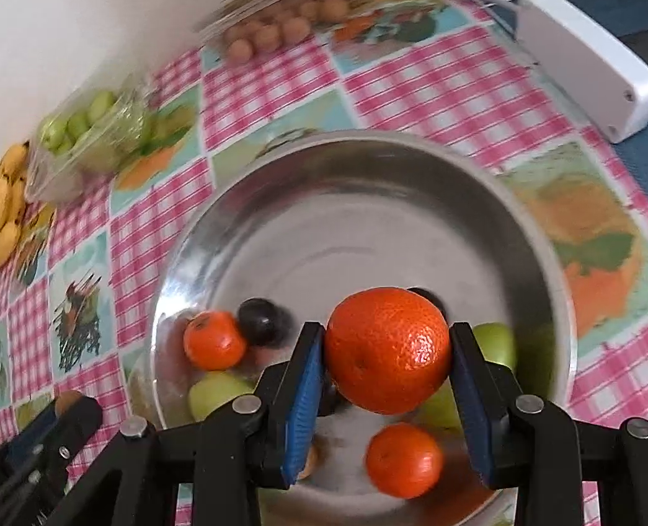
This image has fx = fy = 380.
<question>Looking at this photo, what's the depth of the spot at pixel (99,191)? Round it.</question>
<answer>14 in</answer>
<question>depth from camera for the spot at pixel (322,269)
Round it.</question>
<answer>9 in</answer>
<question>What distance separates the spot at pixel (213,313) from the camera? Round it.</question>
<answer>8 in</answer>
